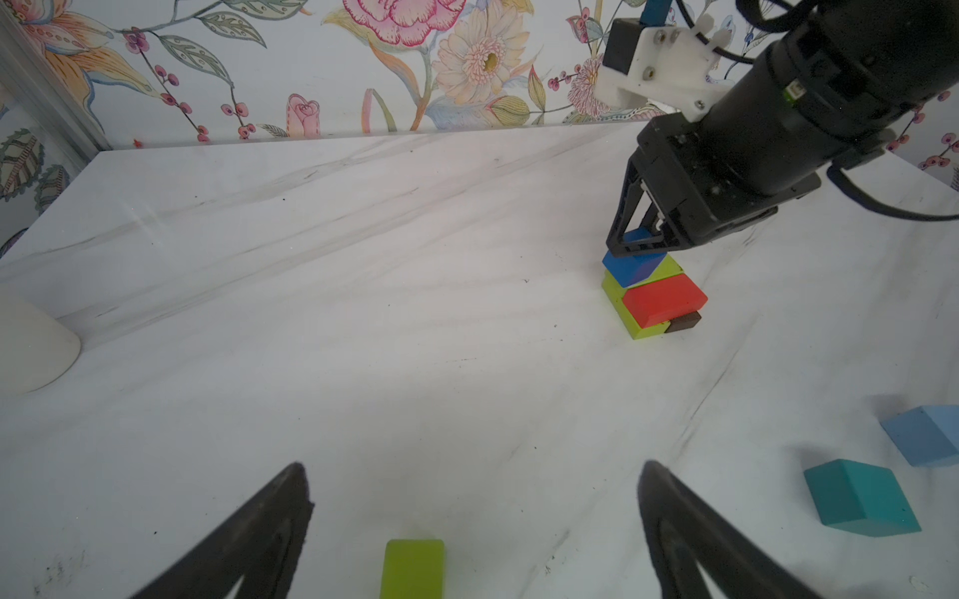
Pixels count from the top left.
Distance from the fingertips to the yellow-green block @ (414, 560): 11.1 centimeters.
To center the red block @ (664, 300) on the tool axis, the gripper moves 16.0 centimeters right and 4.4 centimeters down.
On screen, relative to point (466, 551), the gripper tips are higher.
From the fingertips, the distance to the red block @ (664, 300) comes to 24.6 centimeters.
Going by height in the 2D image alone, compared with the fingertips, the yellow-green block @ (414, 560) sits lower.
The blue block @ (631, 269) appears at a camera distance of 27.7 centimeters.
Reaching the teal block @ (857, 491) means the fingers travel 22.5 centimeters right, 9.9 centimeters down and 6.2 centimeters forward.
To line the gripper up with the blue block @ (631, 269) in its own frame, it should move 13.1 centimeters right and 2.2 centimeters down.
